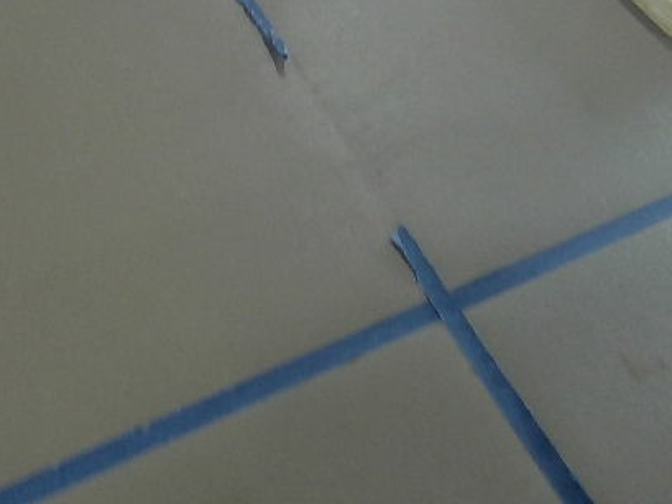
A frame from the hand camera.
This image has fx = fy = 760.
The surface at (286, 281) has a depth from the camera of 0.324 meters.
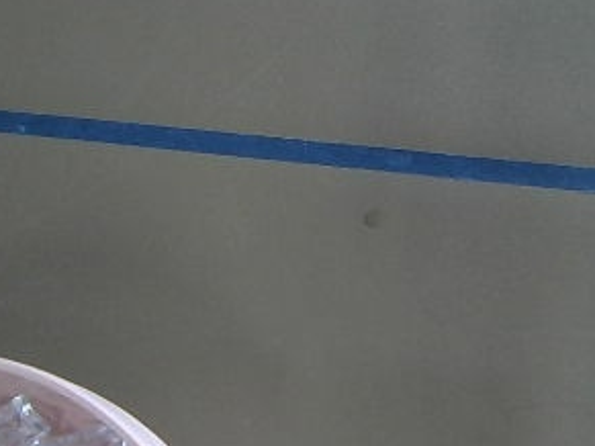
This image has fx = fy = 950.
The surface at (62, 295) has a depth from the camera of 0.424 meters.
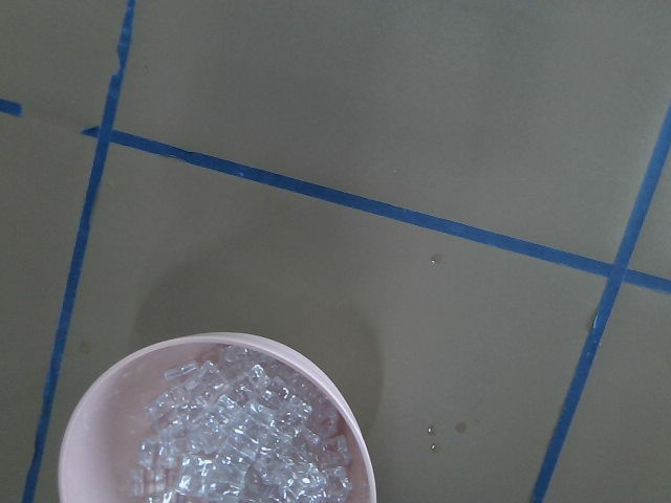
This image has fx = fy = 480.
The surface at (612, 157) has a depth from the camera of 0.350 meters.
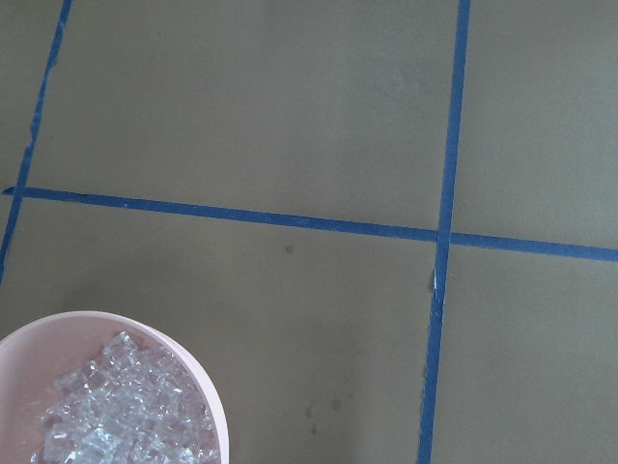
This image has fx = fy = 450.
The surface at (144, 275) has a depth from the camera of 0.406 meters.
